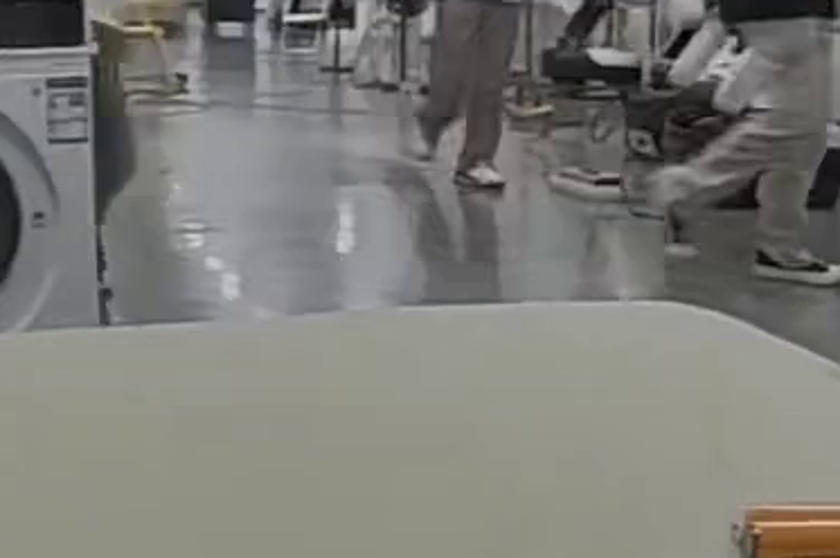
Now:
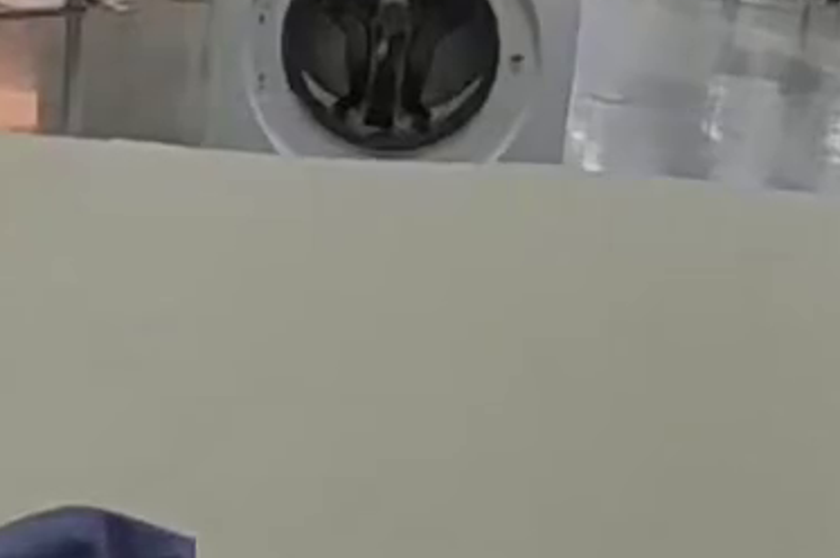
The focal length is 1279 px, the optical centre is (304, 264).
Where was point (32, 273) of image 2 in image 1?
out of view
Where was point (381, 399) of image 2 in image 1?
out of view
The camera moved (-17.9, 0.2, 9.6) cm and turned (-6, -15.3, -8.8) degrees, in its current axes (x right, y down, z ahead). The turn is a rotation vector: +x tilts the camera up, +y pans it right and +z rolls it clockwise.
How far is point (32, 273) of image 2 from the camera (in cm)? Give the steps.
Same point in image 1: out of view, so can't triangulate
Estimated depth ≈ 68.9 cm
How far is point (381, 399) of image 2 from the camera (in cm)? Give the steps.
Same point in image 1: out of view, so can't triangulate
Estimated depth ≈ 57.2 cm
